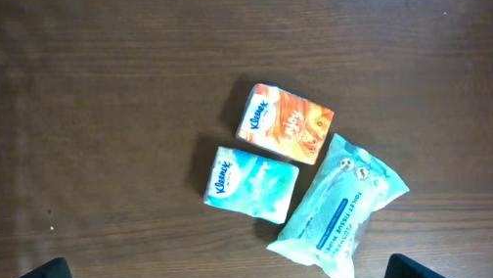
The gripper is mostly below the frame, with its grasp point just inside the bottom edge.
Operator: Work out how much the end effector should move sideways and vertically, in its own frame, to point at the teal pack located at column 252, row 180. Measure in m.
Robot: Move the gripper 0.019 meters right and 0.062 meters down.
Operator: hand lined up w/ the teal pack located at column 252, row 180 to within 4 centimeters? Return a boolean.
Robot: false
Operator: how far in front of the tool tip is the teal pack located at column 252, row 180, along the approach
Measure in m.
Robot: Approx. 0.168 meters.
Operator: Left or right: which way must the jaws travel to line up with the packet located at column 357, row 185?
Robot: From what I can see, right.
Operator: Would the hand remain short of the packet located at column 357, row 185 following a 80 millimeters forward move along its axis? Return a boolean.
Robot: true
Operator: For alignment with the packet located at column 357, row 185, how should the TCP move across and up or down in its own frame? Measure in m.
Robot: The alignment correction needed for the packet located at column 357, row 185 in the gripper frame is 0.109 meters right and 0.065 meters down.
